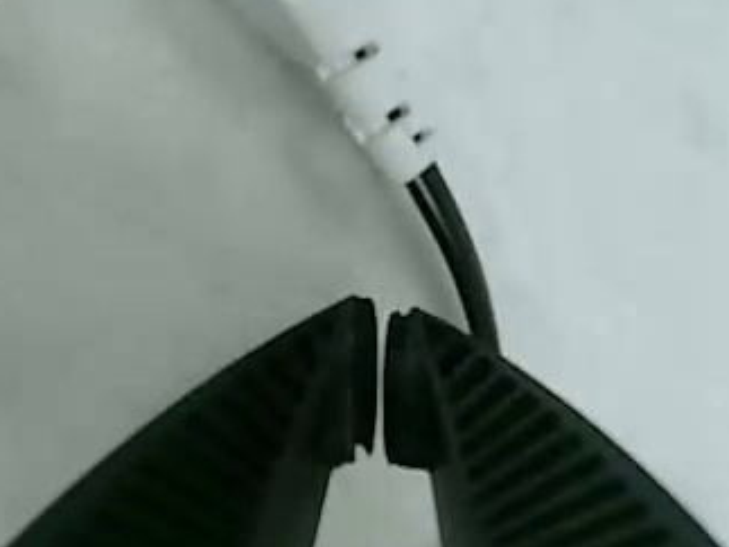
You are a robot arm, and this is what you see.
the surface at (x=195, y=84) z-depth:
12.4 centimeters
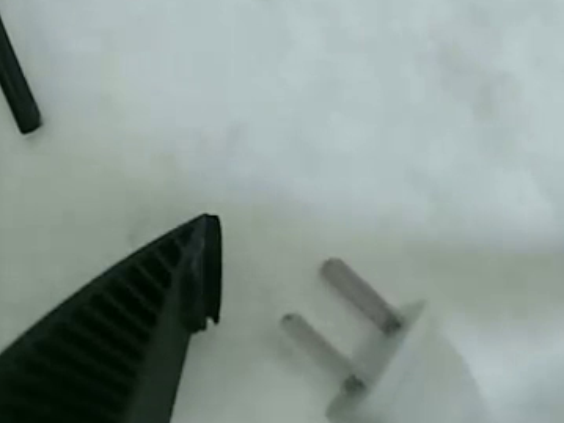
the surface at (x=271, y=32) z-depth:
11.6 centimeters
